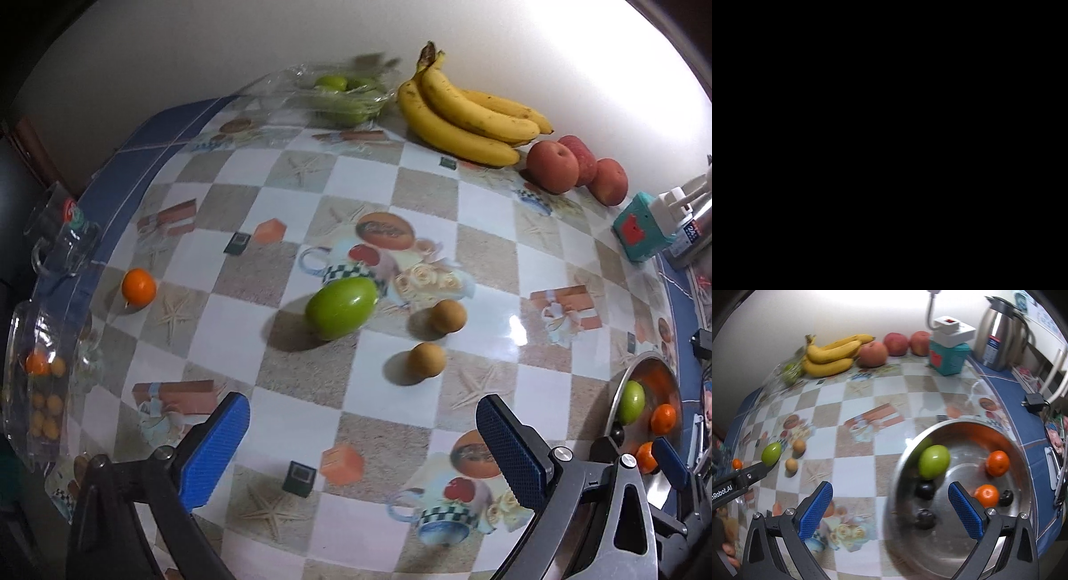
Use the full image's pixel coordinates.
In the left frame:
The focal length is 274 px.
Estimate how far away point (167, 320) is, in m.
0.201
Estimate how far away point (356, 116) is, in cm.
27.3
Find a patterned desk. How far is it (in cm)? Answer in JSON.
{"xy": [485, 214], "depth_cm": 24.6}
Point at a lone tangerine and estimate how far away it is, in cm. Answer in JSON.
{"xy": [139, 288], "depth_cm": 18.2}
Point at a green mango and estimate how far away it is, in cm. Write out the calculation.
Position in the image: (341, 307)
Opposite edges: (314, 332), (372, 278)
Size in the image = √((372 − 314)² + (332 − 278)²) = 79 px
Real size ≈ 5.5 cm
Depth = focal length × real size / size in the image = 274 × 5.5 / 79 = 19.1 cm
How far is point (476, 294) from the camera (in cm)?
21.7
